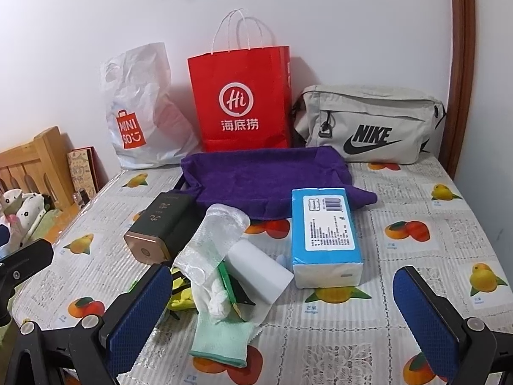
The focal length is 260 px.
If the grey Nike bag at [367, 122] were tagged 'large' and the blue tissue pack at [325, 248] tagged 'small', would the tags be wrong? Return JSON.
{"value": "no"}
Which would leave more of the scene visible when the robot holds it up to its camera, the blue tissue pack at [325, 248] or the grey Nike bag at [367, 122]? Return JSON.
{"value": "the blue tissue pack"}
